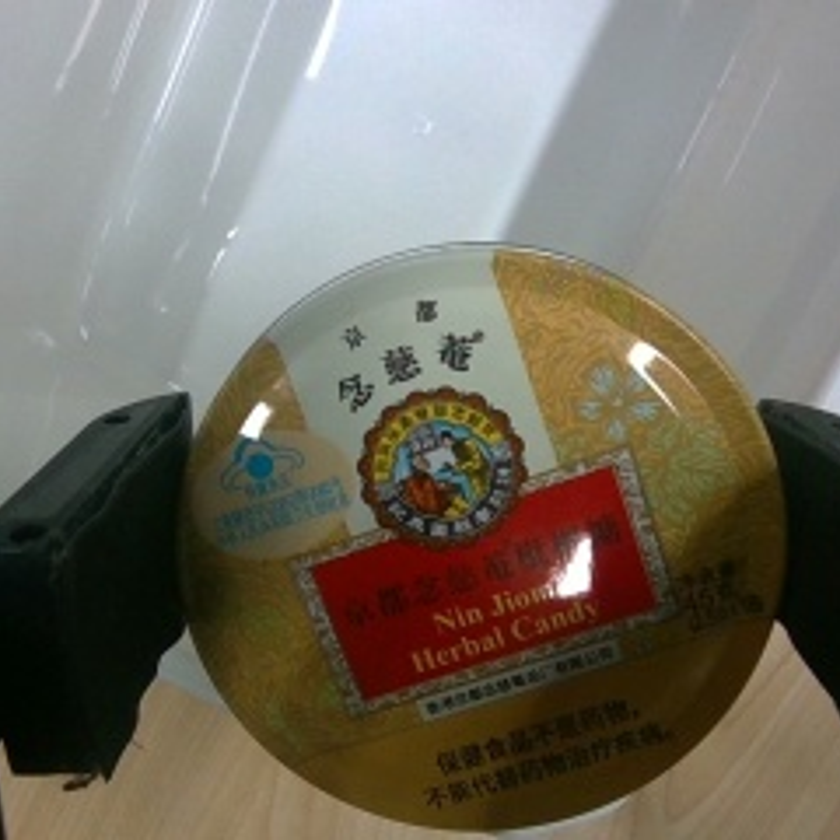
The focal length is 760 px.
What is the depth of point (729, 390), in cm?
8.3
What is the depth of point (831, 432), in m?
0.086
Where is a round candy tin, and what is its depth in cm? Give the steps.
Position in the image: (484, 544)
Edge pixels: (187, 537), (782, 537)
Span in the image = 782 - 187 = 595 px
Actual span ≈ 6.8 cm
Distance from the camera = focal length × actual span / span in the image = 760 × 6.8 / 595 = 8.7 cm
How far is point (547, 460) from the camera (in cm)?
8.2
